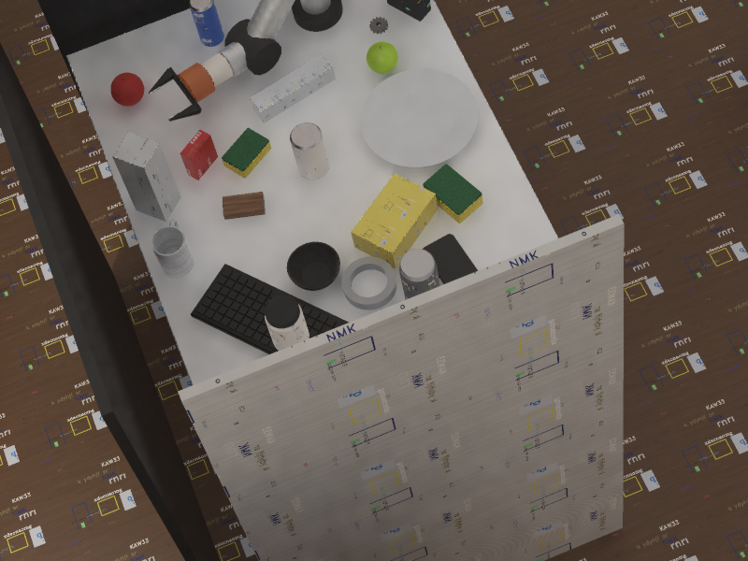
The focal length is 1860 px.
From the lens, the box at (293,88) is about 392 cm away.
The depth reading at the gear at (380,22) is 402 cm.
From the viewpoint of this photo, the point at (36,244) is 497 cm away.
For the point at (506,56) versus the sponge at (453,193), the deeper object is the point at (506,56).
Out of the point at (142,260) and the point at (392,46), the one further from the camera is the point at (142,260).
